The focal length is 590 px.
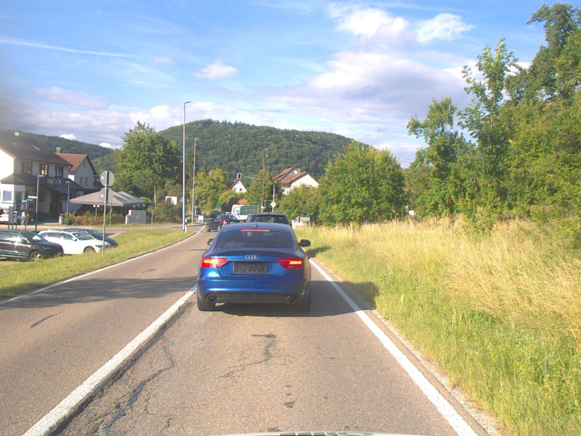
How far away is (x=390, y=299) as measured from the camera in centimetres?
1020

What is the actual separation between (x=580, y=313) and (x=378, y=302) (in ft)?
12.8

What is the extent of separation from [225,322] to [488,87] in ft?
49.4

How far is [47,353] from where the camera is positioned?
648 centimetres

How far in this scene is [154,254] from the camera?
72.5 ft

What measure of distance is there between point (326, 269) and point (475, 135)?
769cm

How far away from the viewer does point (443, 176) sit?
3818cm

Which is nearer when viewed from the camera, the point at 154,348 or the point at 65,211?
the point at 154,348

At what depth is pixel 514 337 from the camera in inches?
260

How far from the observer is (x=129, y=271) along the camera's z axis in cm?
1556

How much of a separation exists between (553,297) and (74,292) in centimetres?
862

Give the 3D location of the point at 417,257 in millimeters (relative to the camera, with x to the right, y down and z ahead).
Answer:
(3570, 1067, 16475)

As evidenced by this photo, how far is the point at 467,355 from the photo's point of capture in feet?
20.4

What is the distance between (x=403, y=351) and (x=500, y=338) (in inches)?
43.0

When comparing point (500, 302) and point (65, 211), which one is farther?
point (65, 211)

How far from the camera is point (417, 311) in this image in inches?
352

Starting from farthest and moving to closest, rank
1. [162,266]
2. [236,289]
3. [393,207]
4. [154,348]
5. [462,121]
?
[393,207] > [462,121] > [162,266] > [236,289] > [154,348]

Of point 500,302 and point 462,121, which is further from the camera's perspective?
point 462,121

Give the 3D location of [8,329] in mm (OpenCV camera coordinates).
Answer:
(-3725, 1407, 7783)

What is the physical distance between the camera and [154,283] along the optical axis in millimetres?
12963

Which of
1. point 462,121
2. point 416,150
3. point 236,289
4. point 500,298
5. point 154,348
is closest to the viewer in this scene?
point 154,348

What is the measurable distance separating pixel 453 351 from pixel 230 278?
3469 millimetres

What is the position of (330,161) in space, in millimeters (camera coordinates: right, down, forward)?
(2892, -3914, 42691)
